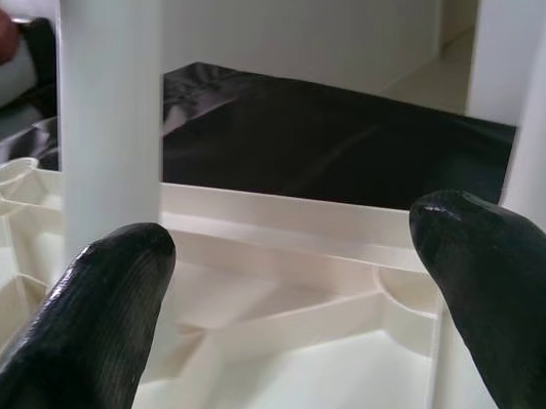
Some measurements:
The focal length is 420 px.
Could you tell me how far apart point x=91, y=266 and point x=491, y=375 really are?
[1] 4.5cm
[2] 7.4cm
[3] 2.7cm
[2]
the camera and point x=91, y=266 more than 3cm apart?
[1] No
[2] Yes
[2]
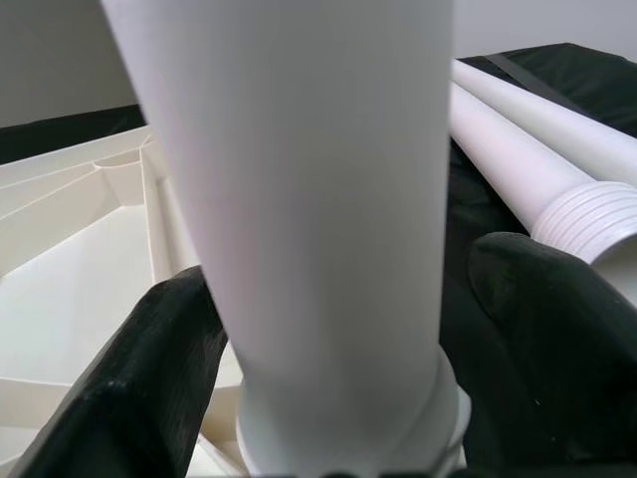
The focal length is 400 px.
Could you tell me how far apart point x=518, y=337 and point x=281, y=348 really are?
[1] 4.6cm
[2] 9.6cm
[1]
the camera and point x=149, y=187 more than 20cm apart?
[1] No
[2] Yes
[2]
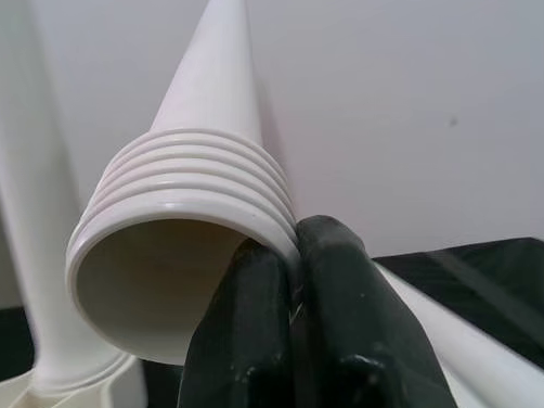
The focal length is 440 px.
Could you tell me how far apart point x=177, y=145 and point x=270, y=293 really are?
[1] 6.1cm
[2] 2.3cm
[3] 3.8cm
[3]
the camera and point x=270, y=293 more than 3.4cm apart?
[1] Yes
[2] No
[1]
